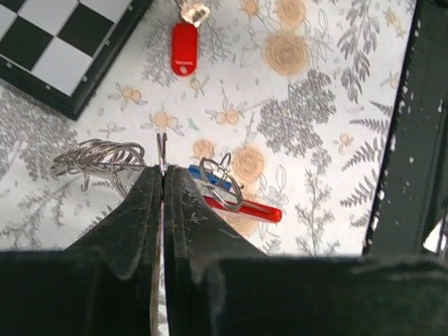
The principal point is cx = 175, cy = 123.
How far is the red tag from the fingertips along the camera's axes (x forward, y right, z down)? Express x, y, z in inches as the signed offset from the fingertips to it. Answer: (8.9, 0.4, -3.7)
